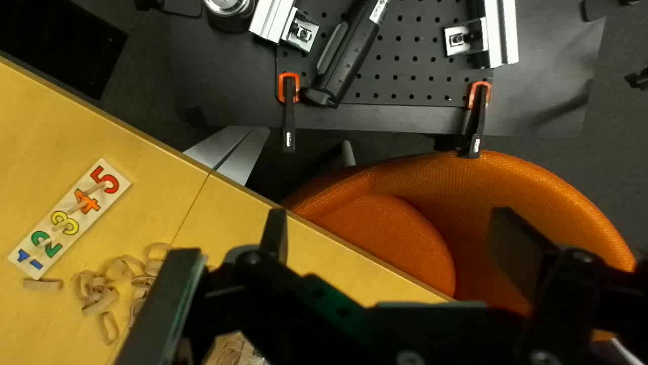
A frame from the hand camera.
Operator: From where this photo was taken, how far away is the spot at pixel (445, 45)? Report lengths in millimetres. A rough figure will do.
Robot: 507
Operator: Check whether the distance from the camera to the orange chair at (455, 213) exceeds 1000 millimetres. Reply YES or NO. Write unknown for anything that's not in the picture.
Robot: NO
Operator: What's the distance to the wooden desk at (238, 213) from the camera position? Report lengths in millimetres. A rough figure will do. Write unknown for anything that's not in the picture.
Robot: 565
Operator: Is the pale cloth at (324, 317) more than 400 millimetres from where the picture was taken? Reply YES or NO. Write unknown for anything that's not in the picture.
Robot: unknown
